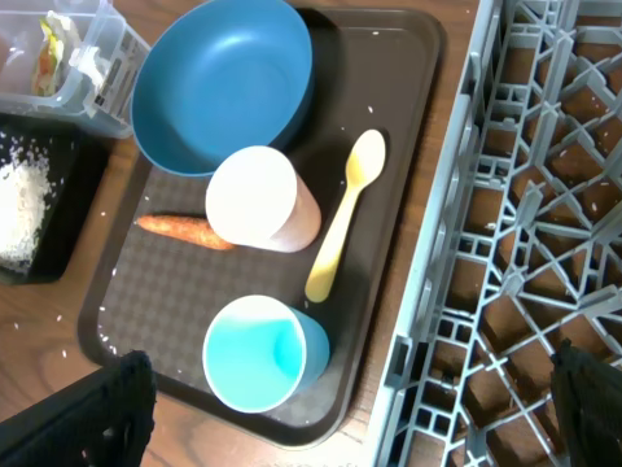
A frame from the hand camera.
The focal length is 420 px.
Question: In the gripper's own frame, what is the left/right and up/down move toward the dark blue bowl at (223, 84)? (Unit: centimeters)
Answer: 13.6 cm to the left / 2.6 cm up

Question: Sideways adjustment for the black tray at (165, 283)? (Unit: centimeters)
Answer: 18.1 cm to the left

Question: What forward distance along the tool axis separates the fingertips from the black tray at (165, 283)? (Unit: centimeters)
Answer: About 28.7 cm

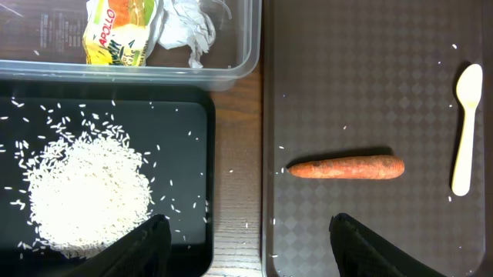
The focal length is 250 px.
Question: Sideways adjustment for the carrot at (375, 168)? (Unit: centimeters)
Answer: 13.8 cm to the right

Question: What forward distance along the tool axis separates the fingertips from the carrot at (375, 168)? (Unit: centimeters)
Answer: About 15.9 cm

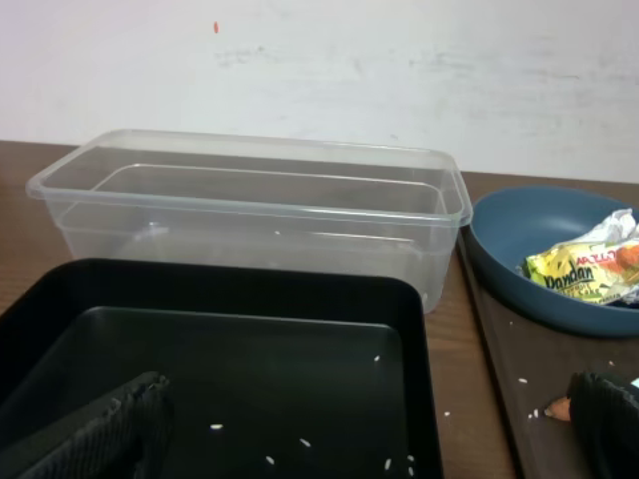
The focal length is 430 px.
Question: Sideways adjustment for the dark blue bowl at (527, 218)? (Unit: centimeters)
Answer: 16.9 cm to the right

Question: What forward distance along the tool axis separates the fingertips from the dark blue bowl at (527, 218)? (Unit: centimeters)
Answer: About 35.4 cm

